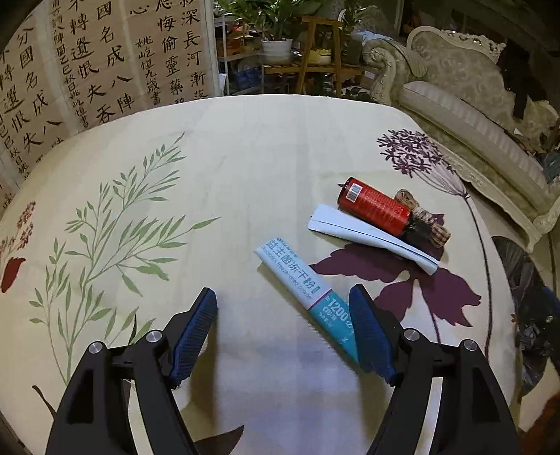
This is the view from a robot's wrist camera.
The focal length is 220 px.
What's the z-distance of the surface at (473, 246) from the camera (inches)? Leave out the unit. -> 5.5
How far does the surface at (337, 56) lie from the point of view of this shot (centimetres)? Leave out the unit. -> 85.8
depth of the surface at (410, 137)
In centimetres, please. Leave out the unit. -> 23.5
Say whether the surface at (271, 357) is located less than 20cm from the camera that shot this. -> Yes.
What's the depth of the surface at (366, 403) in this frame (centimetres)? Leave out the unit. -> 8.5
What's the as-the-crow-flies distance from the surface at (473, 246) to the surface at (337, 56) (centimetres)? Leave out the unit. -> 114.1
